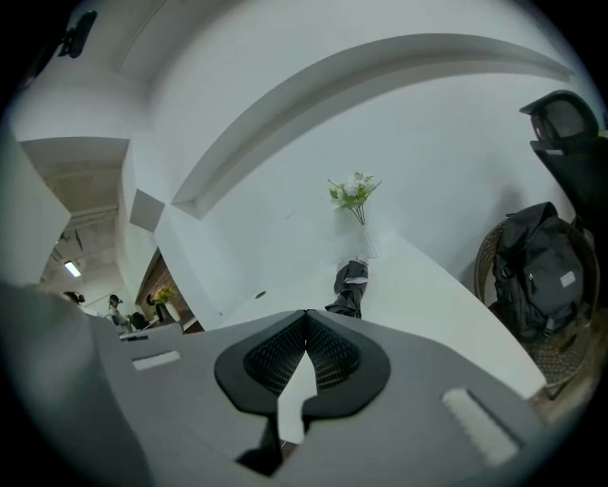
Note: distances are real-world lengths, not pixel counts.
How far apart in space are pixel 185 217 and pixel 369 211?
1.017 m

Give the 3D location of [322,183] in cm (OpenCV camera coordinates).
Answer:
(7.2, -23.8, 56.3)

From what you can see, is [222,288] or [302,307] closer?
[302,307]

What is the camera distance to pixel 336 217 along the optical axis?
23.13 inches

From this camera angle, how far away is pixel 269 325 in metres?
0.078

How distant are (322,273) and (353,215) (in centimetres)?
27.5

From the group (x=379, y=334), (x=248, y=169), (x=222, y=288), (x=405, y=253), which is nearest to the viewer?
(x=379, y=334)

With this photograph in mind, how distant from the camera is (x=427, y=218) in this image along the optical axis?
1.560 feet

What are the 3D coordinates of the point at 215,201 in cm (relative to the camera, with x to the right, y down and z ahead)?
(-52.3, -23.2, 74.0)

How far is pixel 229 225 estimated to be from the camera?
2.482ft

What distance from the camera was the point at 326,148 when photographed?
0.518 metres

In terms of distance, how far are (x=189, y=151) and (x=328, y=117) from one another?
67.2 centimetres

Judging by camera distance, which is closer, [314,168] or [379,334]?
[379,334]

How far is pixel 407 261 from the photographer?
35.7 cm

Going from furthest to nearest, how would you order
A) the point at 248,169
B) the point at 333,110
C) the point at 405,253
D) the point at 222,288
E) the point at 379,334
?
1. the point at 222,288
2. the point at 248,169
3. the point at 333,110
4. the point at 405,253
5. the point at 379,334

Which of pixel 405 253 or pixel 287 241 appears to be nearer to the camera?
pixel 405 253

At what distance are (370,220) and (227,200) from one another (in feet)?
2.365

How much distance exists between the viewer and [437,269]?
10.04 inches

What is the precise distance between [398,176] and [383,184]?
0.069m

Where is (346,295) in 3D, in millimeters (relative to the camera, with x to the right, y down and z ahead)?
(84, 111, 275)

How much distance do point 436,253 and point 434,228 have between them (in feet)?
0.368

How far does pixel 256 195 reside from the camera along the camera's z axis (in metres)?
0.660

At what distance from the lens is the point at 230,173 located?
665mm
